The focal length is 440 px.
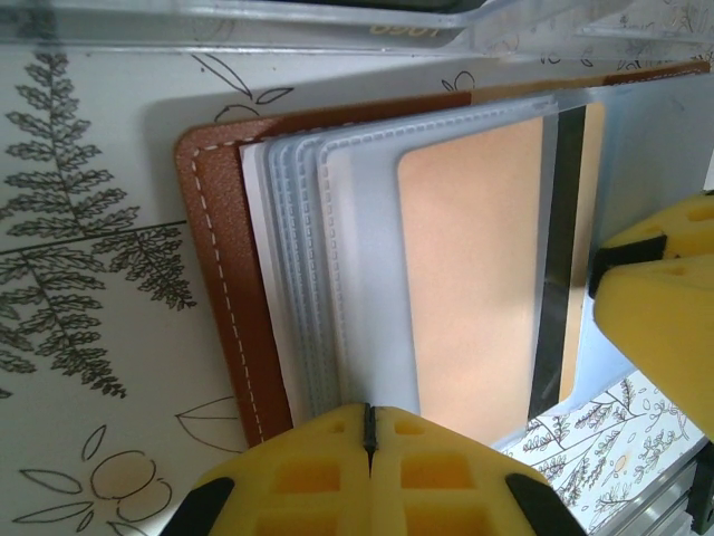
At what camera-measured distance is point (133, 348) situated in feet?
0.24

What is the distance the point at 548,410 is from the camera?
128 mm

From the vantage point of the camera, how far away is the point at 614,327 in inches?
3.91

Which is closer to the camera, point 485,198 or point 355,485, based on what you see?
point 355,485

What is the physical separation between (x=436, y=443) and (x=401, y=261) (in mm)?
33

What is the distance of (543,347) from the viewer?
11.6cm

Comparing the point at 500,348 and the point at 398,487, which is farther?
the point at 500,348

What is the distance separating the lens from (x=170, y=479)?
8.5 centimetres

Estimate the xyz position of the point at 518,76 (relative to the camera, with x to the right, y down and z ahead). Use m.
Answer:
(0.038, -0.046, 0.104)

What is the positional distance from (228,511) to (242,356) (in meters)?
0.03

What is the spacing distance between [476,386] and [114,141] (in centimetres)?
9.2

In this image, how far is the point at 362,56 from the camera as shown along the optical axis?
0.08 m

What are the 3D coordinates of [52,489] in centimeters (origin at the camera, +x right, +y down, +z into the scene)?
(-5.3, 3.8, 7.4)

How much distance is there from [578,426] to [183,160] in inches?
6.83

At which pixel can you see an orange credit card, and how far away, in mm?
(469, 280), 94 mm

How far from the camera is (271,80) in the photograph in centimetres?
7.5

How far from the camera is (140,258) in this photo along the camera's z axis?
7.1 centimetres

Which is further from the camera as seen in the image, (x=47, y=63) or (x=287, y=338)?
(x=287, y=338)

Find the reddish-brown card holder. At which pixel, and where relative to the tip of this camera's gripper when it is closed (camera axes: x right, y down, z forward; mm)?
(224, 280), offset (-26, -32, -18)
